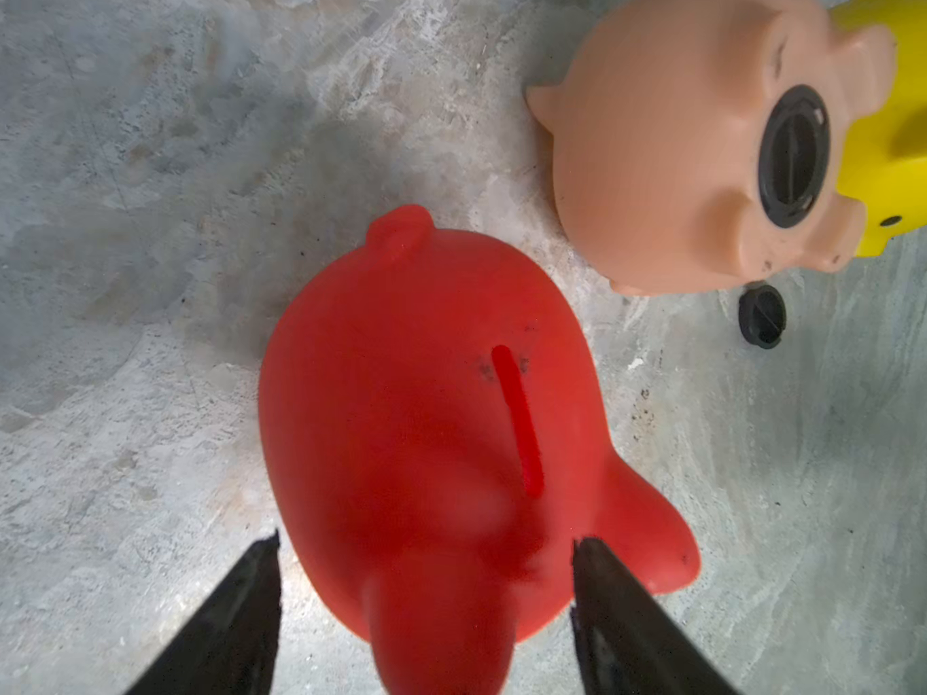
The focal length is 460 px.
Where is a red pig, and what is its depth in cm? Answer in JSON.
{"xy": [418, 407], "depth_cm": 10.4}
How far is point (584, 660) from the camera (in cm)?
8.9
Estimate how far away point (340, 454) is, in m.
0.10
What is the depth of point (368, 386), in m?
0.11
